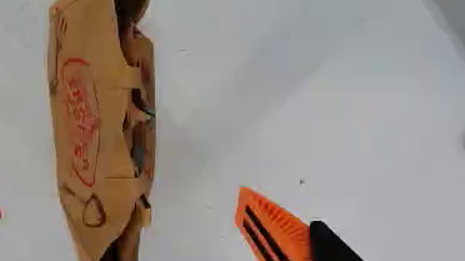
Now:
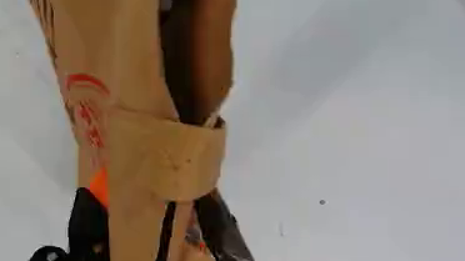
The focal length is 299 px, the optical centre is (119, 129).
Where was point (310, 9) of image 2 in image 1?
[287, 9]
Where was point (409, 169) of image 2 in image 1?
[380, 152]
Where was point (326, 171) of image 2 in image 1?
[305, 154]
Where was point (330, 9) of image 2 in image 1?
[305, 9]
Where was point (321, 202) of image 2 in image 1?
[301, 183]
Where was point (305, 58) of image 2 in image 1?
[284, 52]
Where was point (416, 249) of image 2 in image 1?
[390, 226]
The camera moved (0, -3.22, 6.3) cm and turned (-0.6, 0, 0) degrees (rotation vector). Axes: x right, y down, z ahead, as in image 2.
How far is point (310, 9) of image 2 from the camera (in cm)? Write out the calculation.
In image 1: (287, 9)
Lens distortion: small
Without the rotation = (287, 9) rotated by (0.6, 0, 0) degrees = (288, 5)
Shift in x = 288 - 310 = -22 px
Pixels from centre = 288 - 119 = 169 px
Depth = (focal length * move right - pixels from centre * move ahead) / shift = (299 * 0 - 169 * 6.3) / (-22) = (0 - 1064.7) / (-22) = -1064.7 / (-22) = 48.4 cm
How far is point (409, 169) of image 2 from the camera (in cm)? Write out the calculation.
In image 1: (380, 152)
Lens distortion: too large to triangulate
Depth: about 53.6 cm
